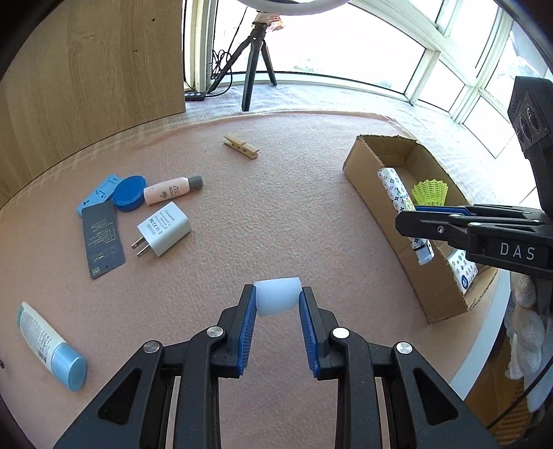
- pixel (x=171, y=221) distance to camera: 0.19 m
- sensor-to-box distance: 0.25 m
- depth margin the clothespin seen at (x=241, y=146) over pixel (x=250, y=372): 0.12 m
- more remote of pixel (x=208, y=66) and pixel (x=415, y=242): Pixel (x=208, y=66)
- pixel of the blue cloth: Not in frame
